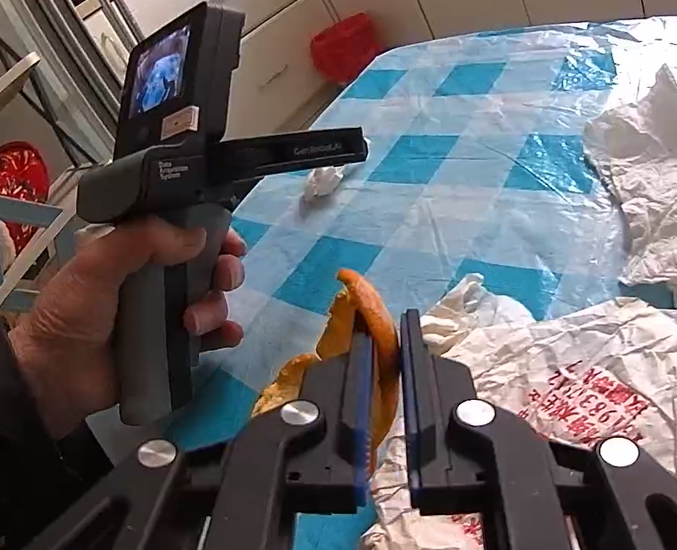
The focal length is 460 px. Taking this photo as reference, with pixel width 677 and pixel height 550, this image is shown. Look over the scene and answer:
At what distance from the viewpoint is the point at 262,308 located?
28.7 centimetres

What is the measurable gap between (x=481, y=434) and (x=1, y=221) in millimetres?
523

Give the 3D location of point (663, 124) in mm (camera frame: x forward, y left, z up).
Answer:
(195, -178, 78)

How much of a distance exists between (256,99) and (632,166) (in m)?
1.36

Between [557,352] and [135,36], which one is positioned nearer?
[557,352]

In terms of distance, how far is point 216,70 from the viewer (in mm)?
205

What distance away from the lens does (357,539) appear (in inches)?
6.26

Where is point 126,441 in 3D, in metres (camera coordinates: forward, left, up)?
(0.261, 0.138, -0.110)

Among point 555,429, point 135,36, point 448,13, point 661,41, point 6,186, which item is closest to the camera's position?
point 555,429

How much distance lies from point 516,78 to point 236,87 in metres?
1.19

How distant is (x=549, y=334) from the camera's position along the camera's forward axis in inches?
6.69

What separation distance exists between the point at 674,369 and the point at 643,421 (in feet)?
0.08

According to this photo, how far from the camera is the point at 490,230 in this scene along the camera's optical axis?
240 mm

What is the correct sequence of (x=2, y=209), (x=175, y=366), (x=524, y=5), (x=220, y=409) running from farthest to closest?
(x=524, y=5)
(x=2, y=209)
(x=220, y=409)
(x=175, y=366)

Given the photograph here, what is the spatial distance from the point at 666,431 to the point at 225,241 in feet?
0.73

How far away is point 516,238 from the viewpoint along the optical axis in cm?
22.7

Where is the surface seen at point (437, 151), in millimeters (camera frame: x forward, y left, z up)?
(315, -71, 89)

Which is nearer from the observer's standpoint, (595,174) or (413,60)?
(595,174)

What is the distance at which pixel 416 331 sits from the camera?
11.0 centimetres

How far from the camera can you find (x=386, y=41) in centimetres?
151.1

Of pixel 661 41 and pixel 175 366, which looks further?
pixel 661 41

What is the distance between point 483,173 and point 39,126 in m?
0.62

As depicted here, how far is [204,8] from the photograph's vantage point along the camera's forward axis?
20.2cm
